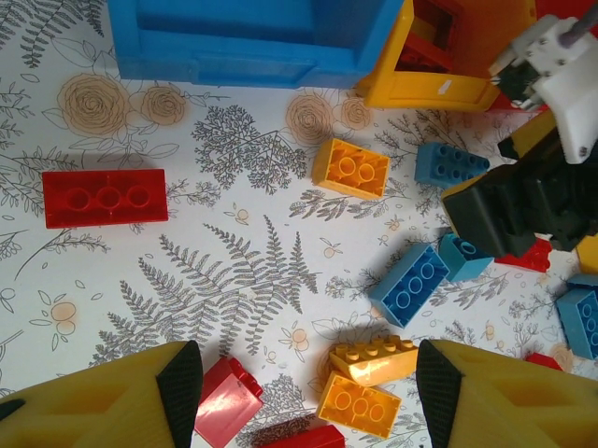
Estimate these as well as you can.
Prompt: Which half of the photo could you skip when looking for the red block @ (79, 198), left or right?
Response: Right.

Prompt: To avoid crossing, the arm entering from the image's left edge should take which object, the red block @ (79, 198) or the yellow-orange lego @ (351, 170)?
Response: The red block.

